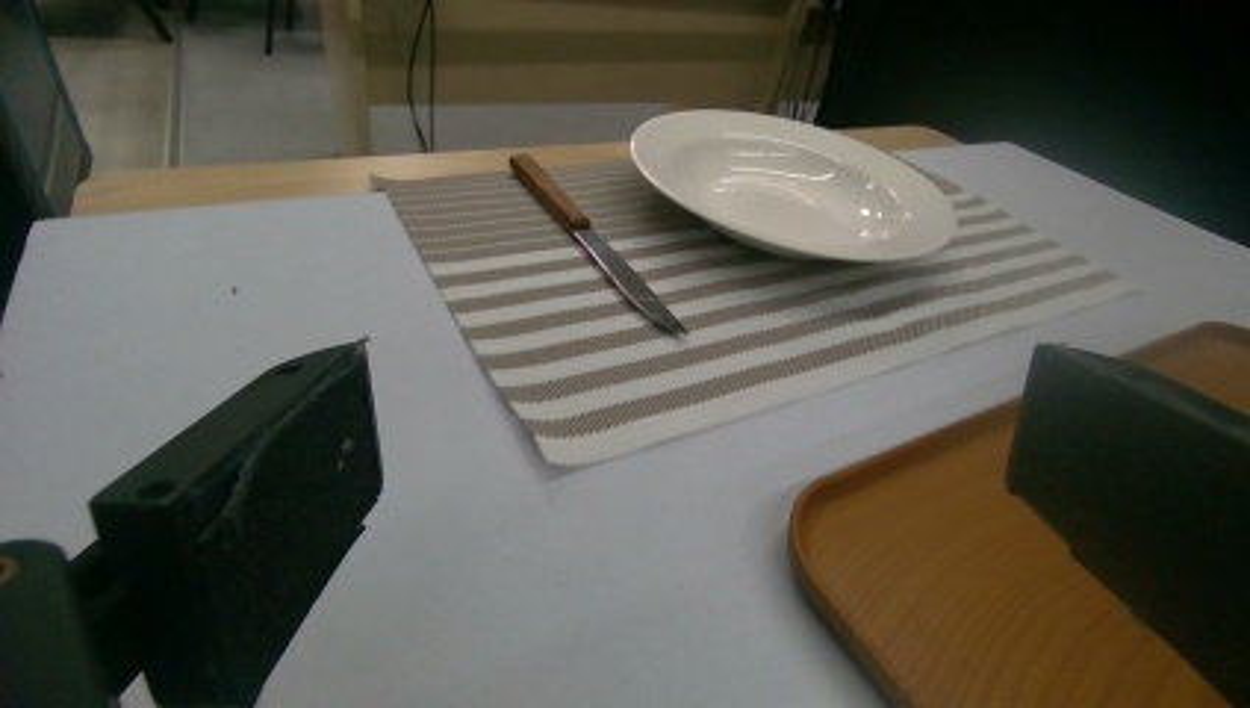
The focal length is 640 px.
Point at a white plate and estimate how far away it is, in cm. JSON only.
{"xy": [806, 193], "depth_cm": 46.0}
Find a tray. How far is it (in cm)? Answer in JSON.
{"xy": [977, 623], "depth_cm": 20.8}
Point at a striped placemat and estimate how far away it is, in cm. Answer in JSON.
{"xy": [806, 325], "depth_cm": 33.8}
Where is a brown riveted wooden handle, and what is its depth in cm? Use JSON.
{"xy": [526, 169], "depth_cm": 42.3}
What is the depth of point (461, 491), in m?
0.224
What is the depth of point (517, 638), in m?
0.186
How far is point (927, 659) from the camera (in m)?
0.197
